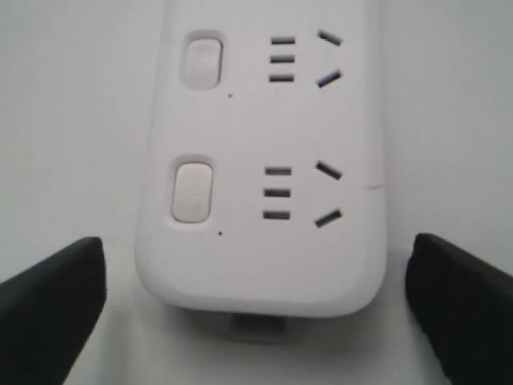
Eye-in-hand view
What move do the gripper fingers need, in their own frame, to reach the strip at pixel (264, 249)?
About 0.1 cm to the right, 1.4 cm up and 0.5 cm back.
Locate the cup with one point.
The camera can't see the cup from here.
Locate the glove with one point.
This image doesn't seem to have a glove in it.
